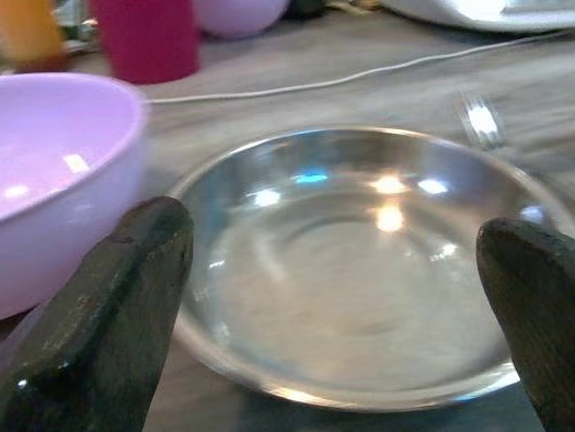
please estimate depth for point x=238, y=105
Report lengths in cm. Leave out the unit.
34

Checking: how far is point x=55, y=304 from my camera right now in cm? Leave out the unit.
7

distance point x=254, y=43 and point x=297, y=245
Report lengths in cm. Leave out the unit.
33

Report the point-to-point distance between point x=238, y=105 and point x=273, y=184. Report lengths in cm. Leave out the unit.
15

